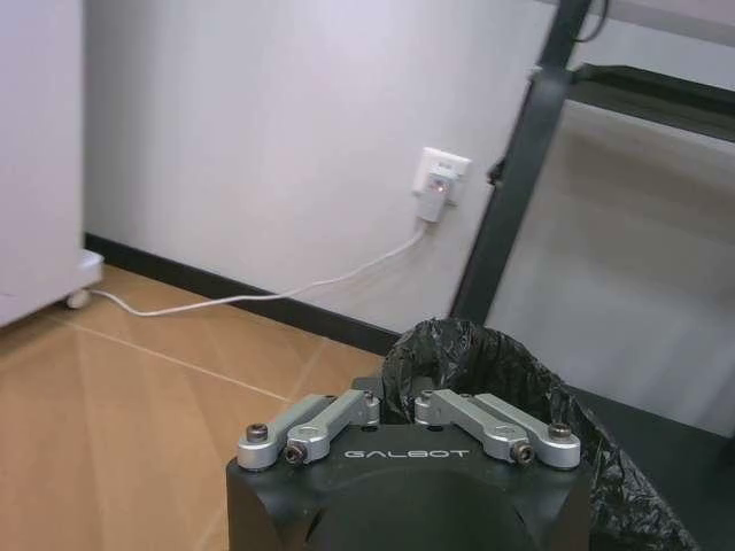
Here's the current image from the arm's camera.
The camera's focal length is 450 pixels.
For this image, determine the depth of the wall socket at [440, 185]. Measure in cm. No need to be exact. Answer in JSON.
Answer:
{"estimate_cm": 80}
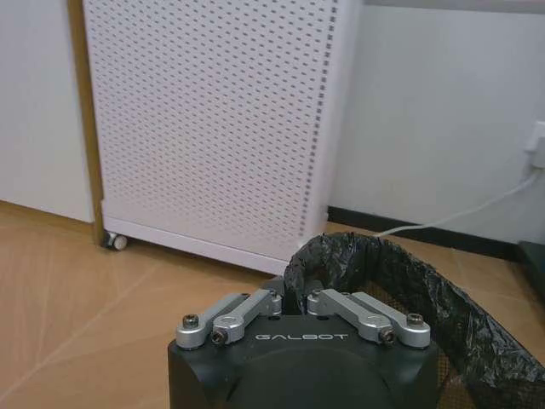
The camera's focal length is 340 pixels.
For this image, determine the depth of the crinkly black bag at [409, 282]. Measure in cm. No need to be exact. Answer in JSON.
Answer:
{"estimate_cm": 28}
